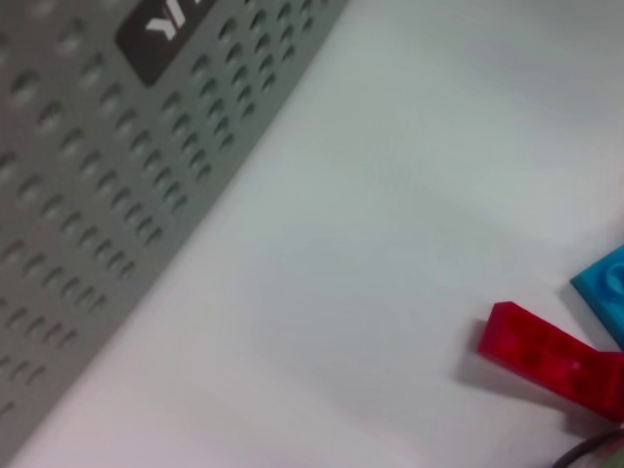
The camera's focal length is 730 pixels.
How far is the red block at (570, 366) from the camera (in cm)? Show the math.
Real span ≈ 1.5 cm
Endpoints: (558, 393), (582, 343)
Span in pixels = √((582 − 558)² + (393 − 343)²) = 55 px
Distance = focal length × real span ÷ span in pixels = 730 × 1.5 ÷ 55 = 19.9 cm
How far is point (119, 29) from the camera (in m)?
0.121
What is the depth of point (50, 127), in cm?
12.0
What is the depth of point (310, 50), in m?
0.224
